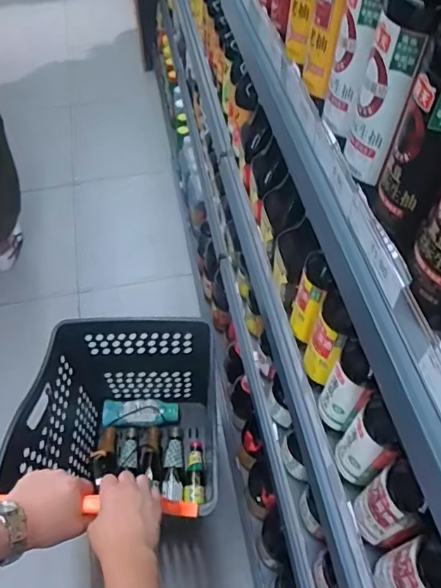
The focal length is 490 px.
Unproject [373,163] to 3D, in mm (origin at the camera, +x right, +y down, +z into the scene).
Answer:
(124, -106, 403)

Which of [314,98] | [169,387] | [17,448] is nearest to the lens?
[314,98]

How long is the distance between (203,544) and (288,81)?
120.2 cm

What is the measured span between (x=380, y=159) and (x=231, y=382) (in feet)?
3.334

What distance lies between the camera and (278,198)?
742mm

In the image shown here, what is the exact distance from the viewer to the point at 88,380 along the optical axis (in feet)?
4.384

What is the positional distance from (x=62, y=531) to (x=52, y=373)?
59.6 centimetres

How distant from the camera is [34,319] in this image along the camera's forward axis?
1.800m

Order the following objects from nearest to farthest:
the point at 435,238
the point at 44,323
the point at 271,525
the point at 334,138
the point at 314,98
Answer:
the point at 435,238, the point at 334,138, the point at 314,98, the point at 271,525, the point at 44,323

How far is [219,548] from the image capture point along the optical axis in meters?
1.304

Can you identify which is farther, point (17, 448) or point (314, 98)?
point (17, 448)

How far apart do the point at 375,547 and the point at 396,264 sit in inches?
14.56

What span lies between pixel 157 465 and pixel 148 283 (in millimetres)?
778

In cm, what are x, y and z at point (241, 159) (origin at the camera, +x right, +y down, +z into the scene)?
(3.8, -24.9, 90.4)

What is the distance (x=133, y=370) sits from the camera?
132.3cm

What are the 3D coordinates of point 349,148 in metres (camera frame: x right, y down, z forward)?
(0.113, -0.128, 0.435)

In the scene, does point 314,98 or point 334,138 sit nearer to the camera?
point 334,138

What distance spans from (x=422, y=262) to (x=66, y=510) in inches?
18.70

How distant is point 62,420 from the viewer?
114.4 cm

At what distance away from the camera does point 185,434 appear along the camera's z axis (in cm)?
139.2

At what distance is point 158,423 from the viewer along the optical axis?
1414 millimetres

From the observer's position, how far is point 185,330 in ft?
3.848

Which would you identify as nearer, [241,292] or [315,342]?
[315,342]
